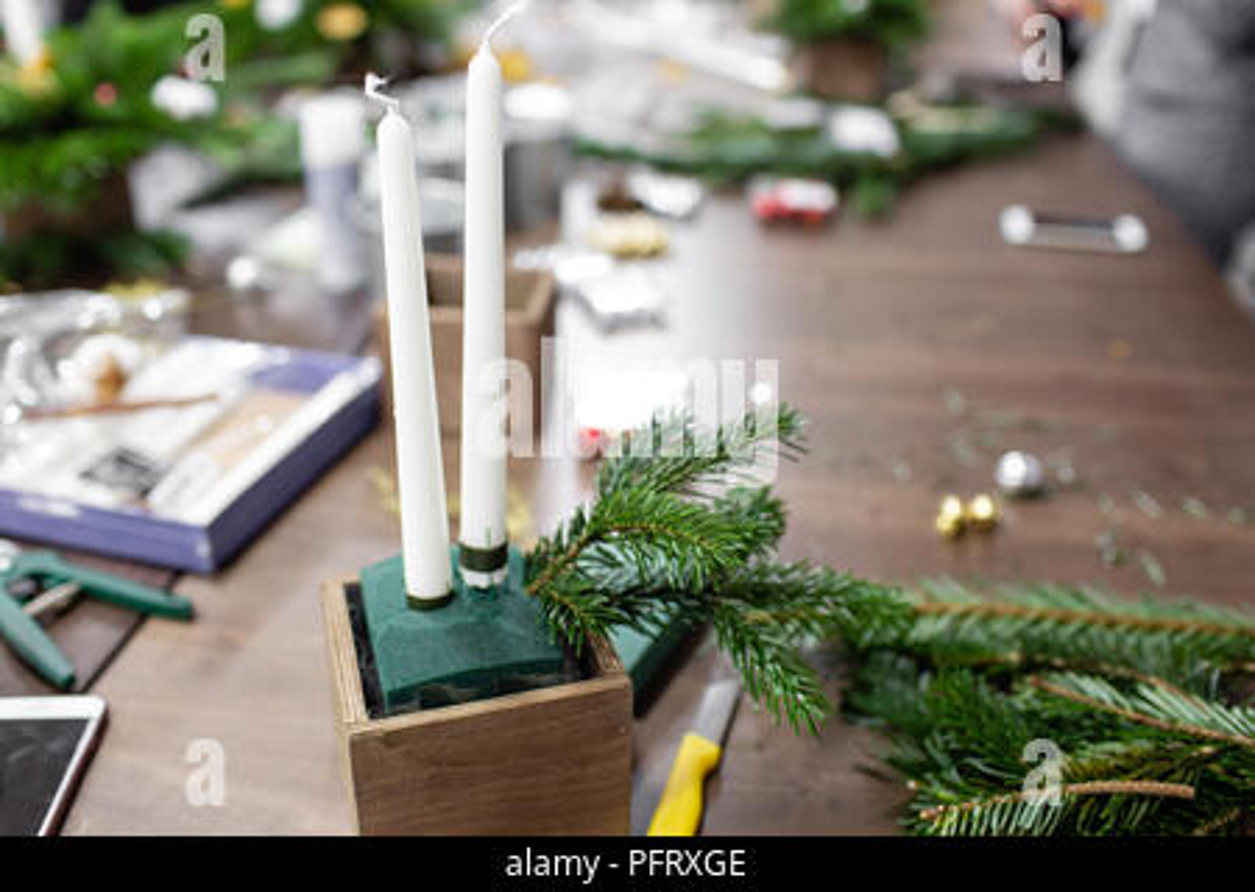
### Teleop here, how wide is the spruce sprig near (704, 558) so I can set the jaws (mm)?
111 mm

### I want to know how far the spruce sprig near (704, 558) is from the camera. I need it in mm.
632 mm

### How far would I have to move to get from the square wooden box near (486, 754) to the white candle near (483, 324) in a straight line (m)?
0.173 m

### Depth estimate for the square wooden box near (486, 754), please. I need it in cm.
63.5 cm

